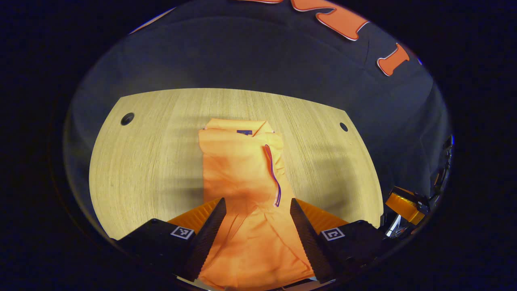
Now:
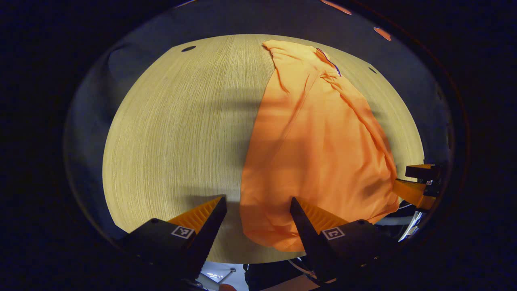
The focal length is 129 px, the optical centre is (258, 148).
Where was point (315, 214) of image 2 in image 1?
on the gripper
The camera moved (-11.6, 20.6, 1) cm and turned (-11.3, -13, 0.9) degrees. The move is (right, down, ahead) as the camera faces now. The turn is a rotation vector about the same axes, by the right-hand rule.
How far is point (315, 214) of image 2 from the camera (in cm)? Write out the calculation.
Same point in image 1: it moves with the camera, so can't triangulate
Depth by eye ≈ 10.7 cm
